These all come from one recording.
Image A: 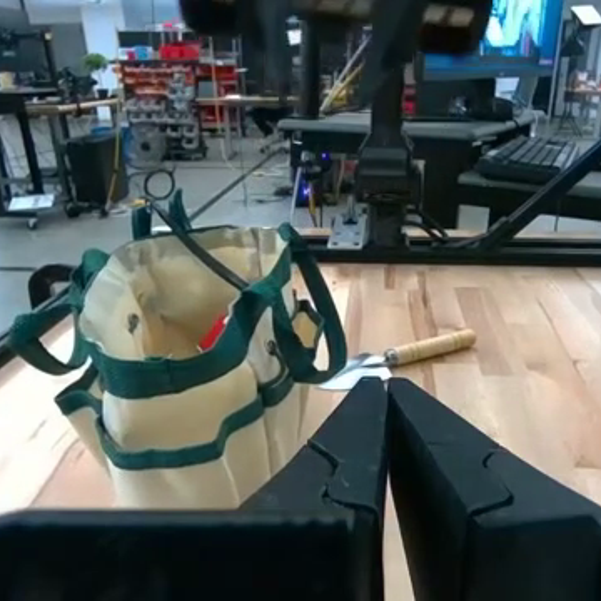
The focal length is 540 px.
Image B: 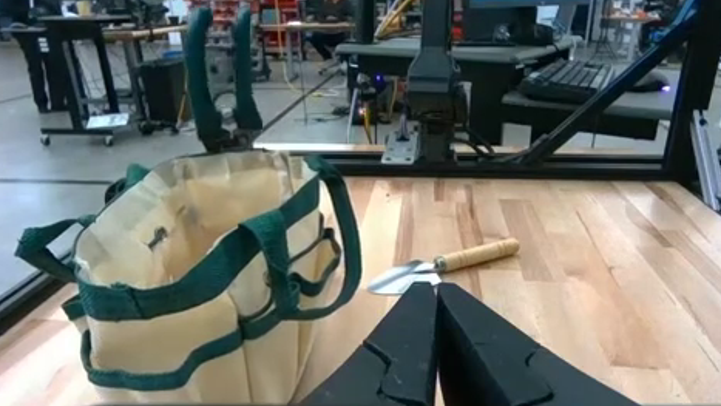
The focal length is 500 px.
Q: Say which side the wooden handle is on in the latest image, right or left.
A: right
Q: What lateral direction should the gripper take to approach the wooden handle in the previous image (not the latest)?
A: right
